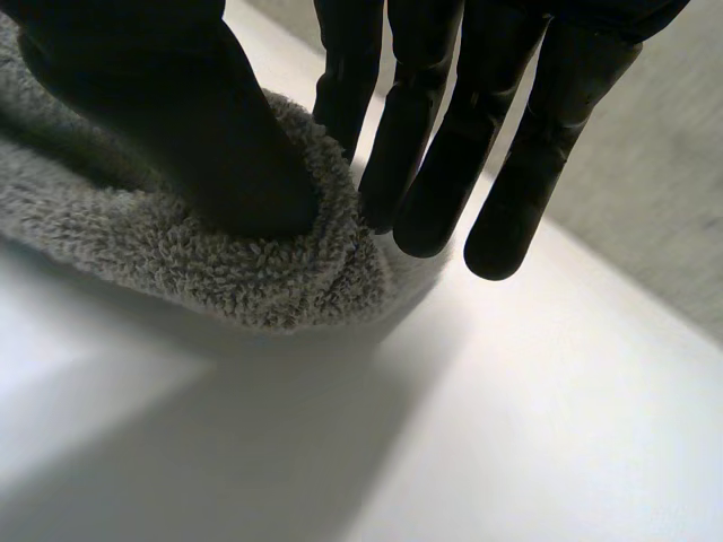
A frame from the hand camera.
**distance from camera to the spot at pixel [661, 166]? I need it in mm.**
That's 523mm.

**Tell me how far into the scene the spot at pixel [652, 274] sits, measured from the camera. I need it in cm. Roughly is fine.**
Around 56cm.

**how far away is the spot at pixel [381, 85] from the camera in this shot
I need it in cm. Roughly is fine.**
About 67cm.

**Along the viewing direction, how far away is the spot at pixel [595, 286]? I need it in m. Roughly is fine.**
Close to 0.46m.

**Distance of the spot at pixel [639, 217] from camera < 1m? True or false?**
true

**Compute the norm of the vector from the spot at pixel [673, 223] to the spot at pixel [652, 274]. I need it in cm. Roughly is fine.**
They're about 7cm apart.

